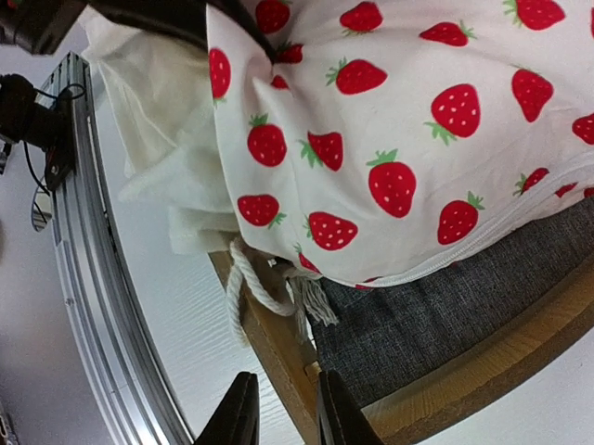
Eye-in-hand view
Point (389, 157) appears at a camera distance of 9.5 cm.
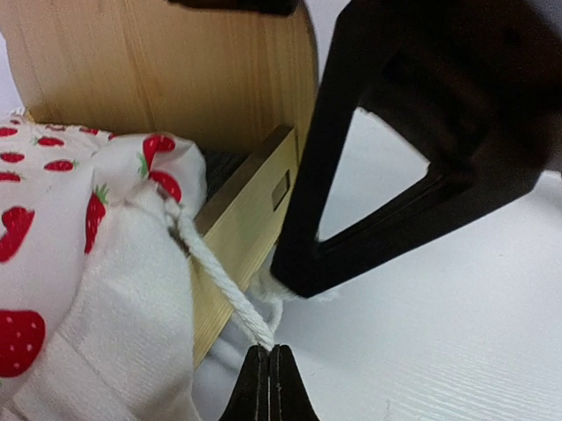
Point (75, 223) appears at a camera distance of 7.1 cm.
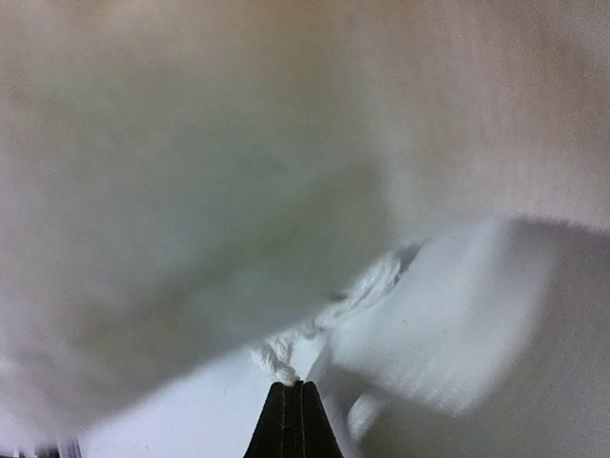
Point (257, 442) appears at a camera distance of 6.3 cm.
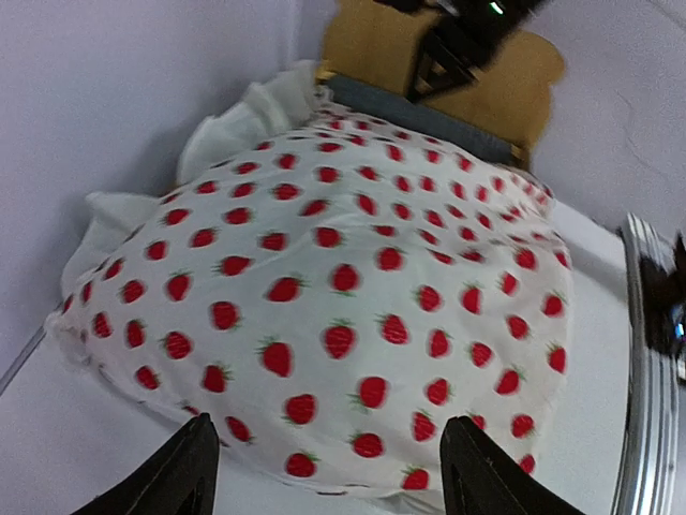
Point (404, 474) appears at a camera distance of 16.5 cm.
